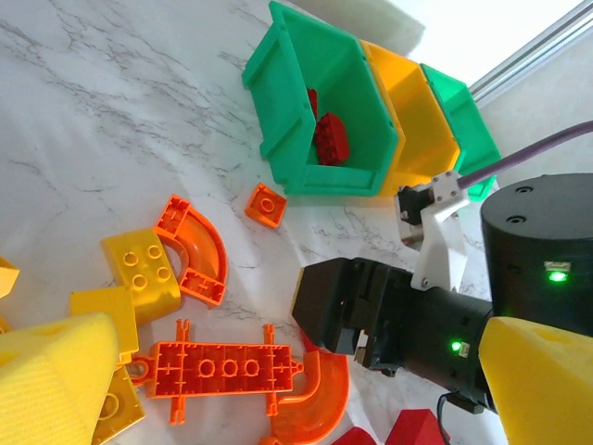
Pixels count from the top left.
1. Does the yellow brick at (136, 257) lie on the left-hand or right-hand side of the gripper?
Left.
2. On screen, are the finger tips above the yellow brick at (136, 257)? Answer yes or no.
No.
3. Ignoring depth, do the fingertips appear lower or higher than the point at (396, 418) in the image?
Higher.
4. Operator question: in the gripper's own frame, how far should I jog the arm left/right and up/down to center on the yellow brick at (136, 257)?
105 millimetres to the left; 62 millimetres down.
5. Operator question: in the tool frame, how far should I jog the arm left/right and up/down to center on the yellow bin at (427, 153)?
163 millimetres to the right; 82 millimetres down.
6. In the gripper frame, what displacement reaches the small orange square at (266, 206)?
31 millimetres to the left; 78 millimetres down; 224 millimetres forward.
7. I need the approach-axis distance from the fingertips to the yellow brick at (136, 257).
Roughly 121 millimetres.
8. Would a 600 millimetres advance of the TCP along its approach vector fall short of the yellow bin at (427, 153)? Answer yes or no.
No.
